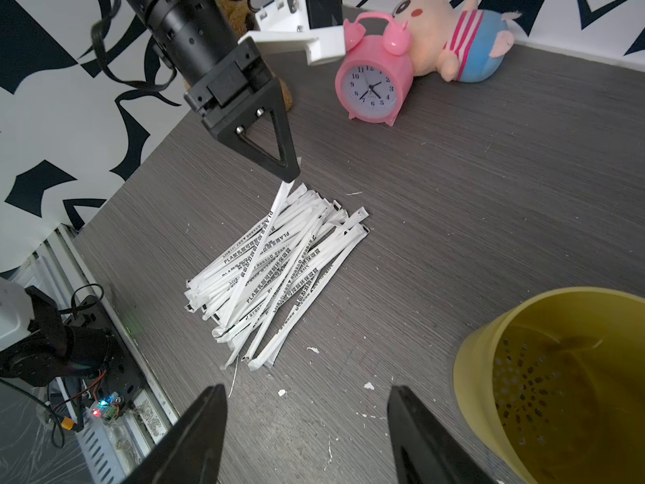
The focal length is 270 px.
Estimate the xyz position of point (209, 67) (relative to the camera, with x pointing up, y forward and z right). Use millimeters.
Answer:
(130, 214, -91)

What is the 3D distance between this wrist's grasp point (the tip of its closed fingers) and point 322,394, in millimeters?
252

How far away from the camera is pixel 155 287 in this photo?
0.43 meters

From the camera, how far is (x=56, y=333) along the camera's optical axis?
323mm

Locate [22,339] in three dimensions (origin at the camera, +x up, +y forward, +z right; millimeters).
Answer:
(-101, 285, -334)

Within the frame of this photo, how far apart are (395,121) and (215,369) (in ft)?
1.40

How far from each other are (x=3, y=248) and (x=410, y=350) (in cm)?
75.0

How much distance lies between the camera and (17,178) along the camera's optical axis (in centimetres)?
46.5

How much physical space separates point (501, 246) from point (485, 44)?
0.25 meters

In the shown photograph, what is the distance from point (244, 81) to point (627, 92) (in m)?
0.48

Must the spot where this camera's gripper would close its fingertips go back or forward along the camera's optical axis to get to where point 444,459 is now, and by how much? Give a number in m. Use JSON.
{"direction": "back", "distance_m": 0.031}

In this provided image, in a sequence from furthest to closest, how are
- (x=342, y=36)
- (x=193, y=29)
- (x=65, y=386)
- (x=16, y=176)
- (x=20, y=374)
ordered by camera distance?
(x=16, y=176)
(x=65, y=386)
(x=20, y=374)
(x=342, y=36)
(x=193, y=29)

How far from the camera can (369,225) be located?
0.38 m

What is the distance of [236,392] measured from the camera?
0.34 metres

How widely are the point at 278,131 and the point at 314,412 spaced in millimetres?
286

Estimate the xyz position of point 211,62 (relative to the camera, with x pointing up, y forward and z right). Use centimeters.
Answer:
(13.3, 21.3, -8.9)

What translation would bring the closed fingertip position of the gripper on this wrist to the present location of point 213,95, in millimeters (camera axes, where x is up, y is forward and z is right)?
(156, 110, -81)

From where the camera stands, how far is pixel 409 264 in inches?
13.76

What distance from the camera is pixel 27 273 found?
0.52m

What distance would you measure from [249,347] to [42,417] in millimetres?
348

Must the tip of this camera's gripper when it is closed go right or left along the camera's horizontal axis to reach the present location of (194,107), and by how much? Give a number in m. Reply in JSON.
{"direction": "left", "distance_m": 0.094}

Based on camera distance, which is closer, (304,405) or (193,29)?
(193,29)

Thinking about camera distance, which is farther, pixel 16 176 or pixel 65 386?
pixel 16 176

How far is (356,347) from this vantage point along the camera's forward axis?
0.33m

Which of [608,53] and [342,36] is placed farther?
[608,53]

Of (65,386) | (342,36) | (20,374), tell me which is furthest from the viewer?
(65,386)

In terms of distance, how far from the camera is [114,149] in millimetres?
559
